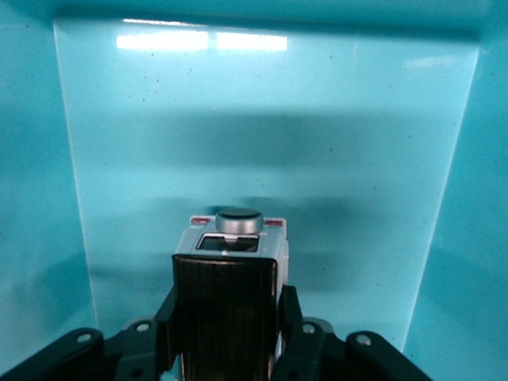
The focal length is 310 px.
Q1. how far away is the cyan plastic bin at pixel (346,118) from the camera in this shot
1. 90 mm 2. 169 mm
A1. 2

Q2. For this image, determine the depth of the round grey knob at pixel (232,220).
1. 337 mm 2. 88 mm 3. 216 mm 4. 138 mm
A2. 4

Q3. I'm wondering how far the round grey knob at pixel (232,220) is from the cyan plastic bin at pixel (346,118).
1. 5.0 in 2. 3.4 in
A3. 2

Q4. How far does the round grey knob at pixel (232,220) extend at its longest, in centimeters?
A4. 2.2 cm

